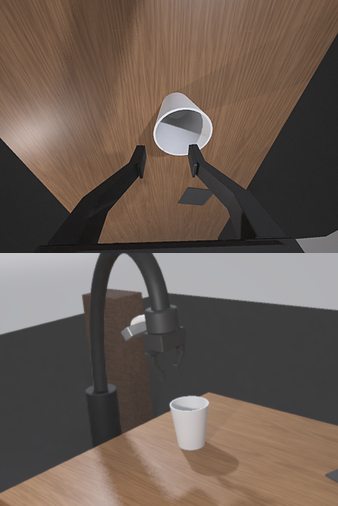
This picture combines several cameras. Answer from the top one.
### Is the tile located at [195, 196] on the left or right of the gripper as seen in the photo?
right

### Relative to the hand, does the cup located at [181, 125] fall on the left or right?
right

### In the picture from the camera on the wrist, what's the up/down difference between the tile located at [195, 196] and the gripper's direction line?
down 374 millimetres

